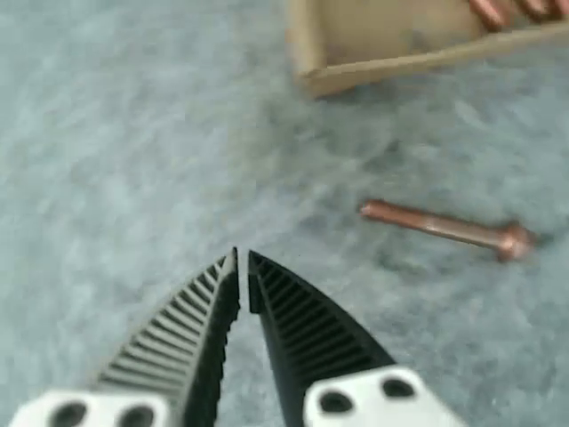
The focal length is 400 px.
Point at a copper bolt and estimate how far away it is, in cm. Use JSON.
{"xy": [510, 240], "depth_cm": 17.6}
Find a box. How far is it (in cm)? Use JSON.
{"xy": [350, 44], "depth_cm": 17.7}
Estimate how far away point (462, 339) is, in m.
0.18
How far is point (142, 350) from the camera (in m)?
0.09
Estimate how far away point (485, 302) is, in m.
0.18
